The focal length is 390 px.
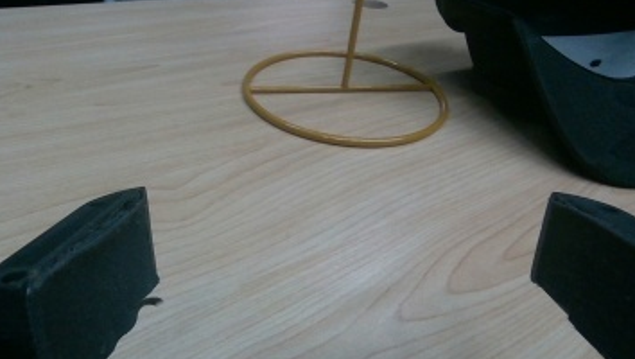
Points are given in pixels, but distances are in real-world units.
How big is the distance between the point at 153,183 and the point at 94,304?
15.1 centimetres

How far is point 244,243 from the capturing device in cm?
17.9

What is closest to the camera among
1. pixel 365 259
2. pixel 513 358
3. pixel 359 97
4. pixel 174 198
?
pixel 513 358

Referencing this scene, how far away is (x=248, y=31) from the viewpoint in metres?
0.413

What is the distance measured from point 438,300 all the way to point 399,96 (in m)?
0.194

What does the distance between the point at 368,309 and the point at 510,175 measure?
143 mm

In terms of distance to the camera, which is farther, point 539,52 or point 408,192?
point 539,52

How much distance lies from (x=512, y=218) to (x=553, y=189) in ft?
0.157

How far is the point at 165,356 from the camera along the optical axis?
134mm

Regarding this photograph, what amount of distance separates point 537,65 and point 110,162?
0.857 feet

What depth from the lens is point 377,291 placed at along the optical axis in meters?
0.165

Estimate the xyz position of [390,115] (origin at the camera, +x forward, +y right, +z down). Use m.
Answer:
(0.288, 0.053, -0.046)

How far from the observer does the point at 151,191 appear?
20.1 centimetres

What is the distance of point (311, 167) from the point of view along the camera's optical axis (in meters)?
0.230

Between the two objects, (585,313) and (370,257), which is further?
(370,257)

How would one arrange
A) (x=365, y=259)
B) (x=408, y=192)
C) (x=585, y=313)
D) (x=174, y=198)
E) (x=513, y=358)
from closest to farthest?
(x=585, y=313) → (x=513, y=358) → (x=365, y=259) → (x=174, y=198) → (x=408, y=192)

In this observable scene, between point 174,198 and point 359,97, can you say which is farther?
point 359,97

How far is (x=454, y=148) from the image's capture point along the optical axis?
0.864 ft

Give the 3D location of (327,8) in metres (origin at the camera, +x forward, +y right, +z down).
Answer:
(0.509, 0.012, -0.221)

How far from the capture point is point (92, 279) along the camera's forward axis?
0.211ft

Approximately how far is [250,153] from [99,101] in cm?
12.3

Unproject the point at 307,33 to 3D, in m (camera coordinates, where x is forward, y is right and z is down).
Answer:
(0.423, -0.011, -0.157)

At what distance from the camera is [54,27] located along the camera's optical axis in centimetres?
37.4
